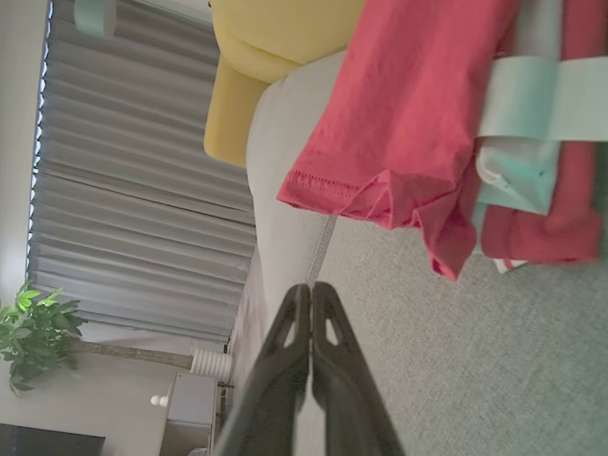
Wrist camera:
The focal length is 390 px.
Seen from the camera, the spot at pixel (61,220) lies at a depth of 3.5 meters.
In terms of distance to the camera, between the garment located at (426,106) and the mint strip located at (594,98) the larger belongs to the garment.
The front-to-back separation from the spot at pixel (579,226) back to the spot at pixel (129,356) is 3.1 meters.
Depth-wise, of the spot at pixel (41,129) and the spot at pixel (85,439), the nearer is the spot at pixel (85,439).
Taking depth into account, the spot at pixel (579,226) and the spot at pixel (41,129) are 4.0 meters apart.
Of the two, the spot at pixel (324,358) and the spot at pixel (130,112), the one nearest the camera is the spot at pixel (324,358).
